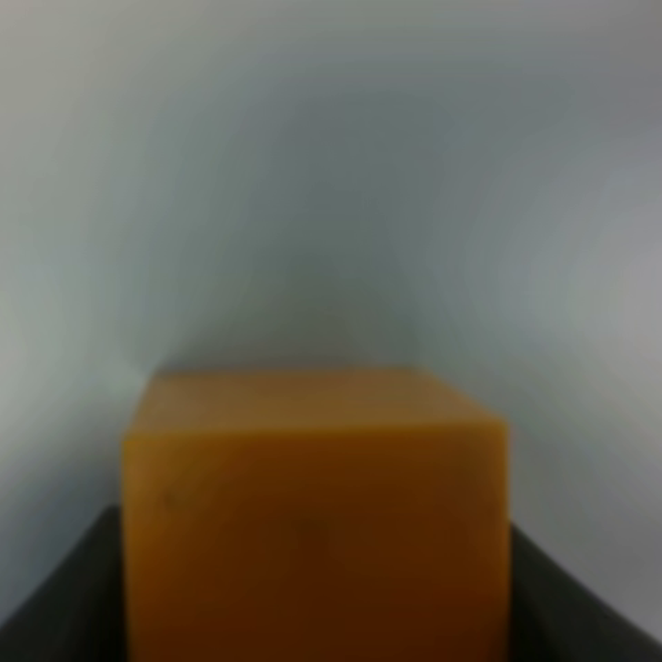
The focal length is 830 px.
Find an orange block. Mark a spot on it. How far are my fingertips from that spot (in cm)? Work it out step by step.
Where the fingertips would meet: pixel (285, 549), depth ≈ 12.0 cm
Orange block: pixel (312, 498), depth ≈ 9.4 cm
Ahead = object depth − fingertip depth = 9.4 − 12.0 = -2.6 cm
Right of the fingertips ≈ 0.2 cm
Down from the fingertips ≈ -1.2 cm
Distance = √(ahead² + right² + down²) = √((-2.6)² + 0.2² + (-1.2)²) = 2.9 cm
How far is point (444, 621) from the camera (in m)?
0.10
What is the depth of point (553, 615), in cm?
9.8
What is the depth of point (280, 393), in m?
0.11
